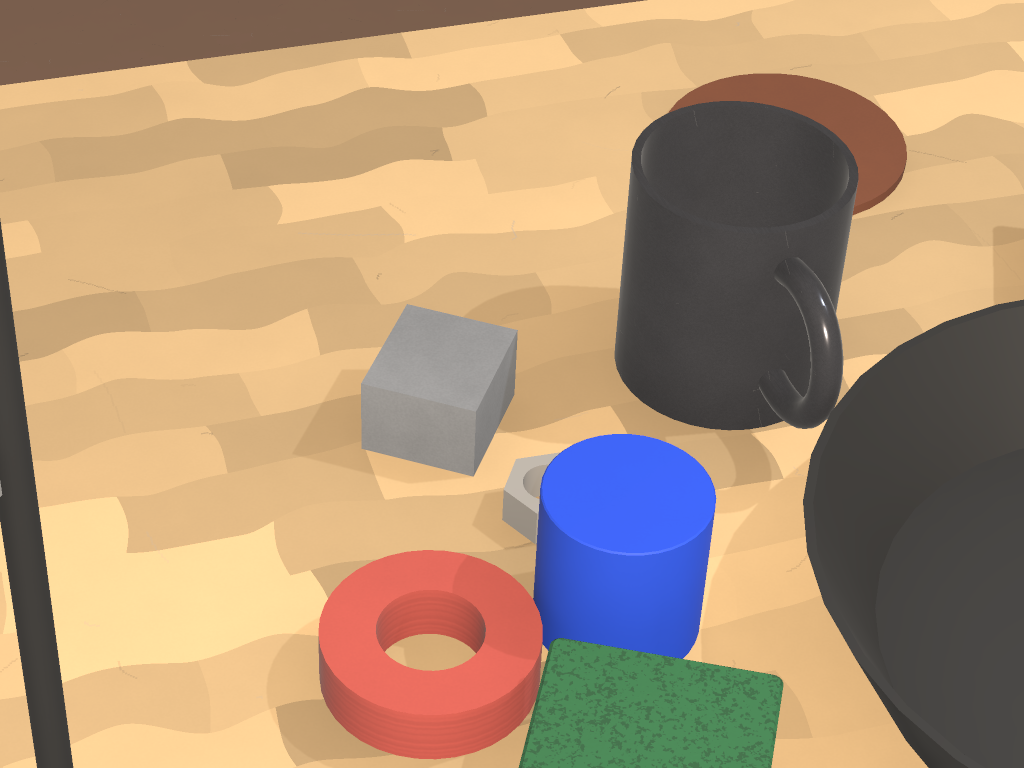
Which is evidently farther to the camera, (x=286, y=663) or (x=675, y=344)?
(x=675, y=344)

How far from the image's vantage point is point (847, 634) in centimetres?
63.9

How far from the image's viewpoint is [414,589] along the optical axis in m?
0.681

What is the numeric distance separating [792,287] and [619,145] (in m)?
0.191

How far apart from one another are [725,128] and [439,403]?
13.9 centimetres

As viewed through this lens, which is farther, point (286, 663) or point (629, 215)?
point (629, 215)

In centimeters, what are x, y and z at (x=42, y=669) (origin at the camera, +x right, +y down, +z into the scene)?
(-11.3, 6.9, 55.4)

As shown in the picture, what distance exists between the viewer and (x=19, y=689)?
671 mm

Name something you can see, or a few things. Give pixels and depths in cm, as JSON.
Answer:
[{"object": "mug", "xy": [735, 284], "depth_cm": 72.8}, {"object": "cylinder", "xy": [624, 545], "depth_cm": 65.0}]

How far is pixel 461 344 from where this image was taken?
753 millimetres

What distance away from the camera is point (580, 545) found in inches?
25.66

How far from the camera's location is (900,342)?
807 millimetres

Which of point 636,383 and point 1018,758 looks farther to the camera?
point 636,383

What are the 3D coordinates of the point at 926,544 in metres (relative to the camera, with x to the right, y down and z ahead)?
(0.130, 0.050, 0.725)

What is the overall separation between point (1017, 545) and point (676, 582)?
13.0 cm

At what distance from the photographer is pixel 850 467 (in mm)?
709

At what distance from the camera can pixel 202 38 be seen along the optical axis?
8.329 feet

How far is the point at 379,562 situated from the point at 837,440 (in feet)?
0.474
